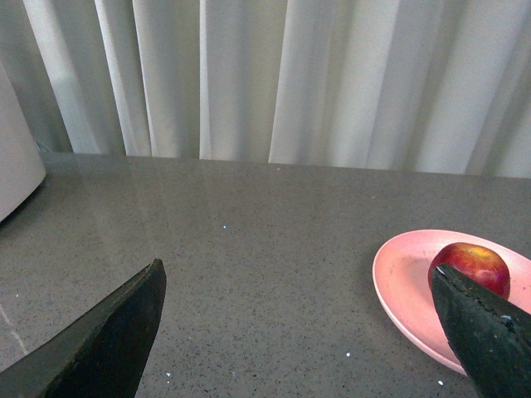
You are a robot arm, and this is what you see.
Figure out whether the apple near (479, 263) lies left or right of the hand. Right.
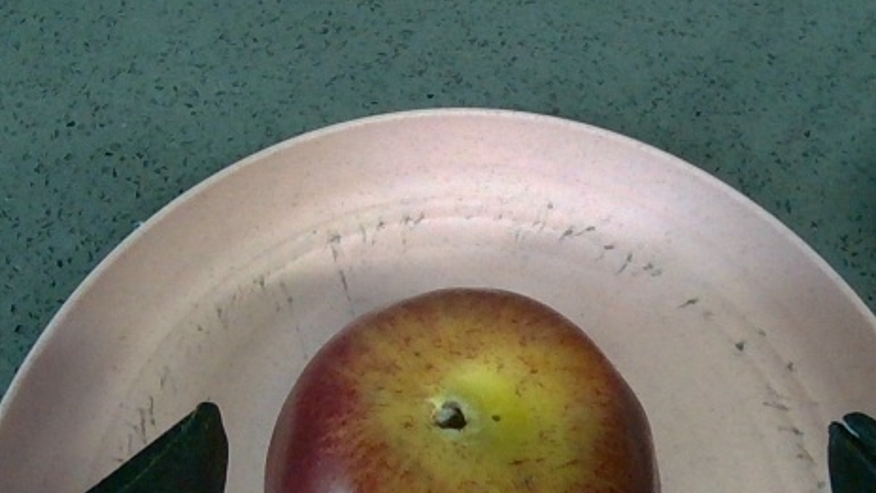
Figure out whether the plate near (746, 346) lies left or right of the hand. Right.
